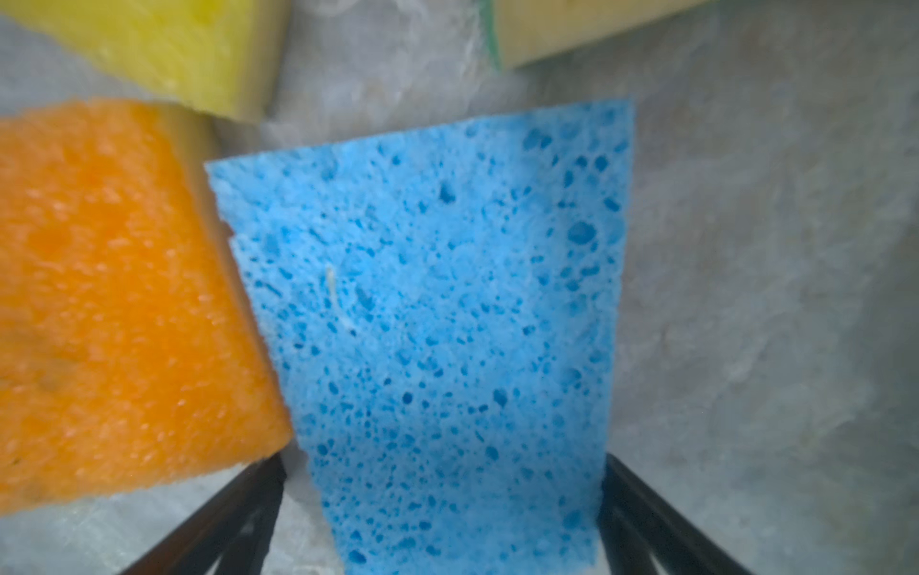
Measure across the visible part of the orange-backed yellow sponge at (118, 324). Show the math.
Real span ≈ 7.0 cm
Edges: (77, 103), (148, 485)
Span in pixels = √((148 − 77)² + (485 − 103)²) = 389 px
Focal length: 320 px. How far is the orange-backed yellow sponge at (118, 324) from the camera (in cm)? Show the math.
Depth = focal length × real span ÷ span in pixels = 320 × 7.0 ÷ 389 = 5.8 cm
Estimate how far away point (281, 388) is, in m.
0.070
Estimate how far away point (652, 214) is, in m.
0.076
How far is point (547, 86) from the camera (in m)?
0.066
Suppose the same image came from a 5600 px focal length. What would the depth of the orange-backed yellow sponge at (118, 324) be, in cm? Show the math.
Depth = focal length × real span ÷ span in pixels = 5600 × 7.0 ÷ 389 = 100.8 cm
